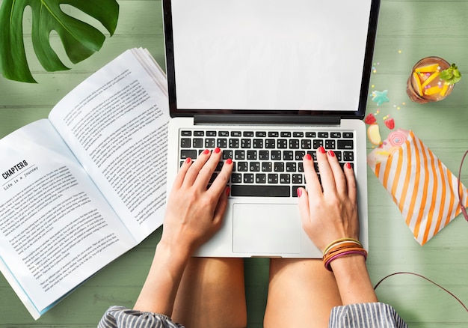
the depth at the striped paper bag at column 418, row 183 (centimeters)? Estimated at 113.8 centimeters.
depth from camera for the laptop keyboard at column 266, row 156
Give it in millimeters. 1072 millimeters, roughly.
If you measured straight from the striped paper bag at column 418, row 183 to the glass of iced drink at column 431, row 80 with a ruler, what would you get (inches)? That's roughly 6.6 inches.
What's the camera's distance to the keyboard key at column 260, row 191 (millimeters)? I'd say 1066 millimeters.
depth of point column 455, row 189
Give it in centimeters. Close to 113.9 centimeters.
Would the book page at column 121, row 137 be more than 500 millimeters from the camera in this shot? yes
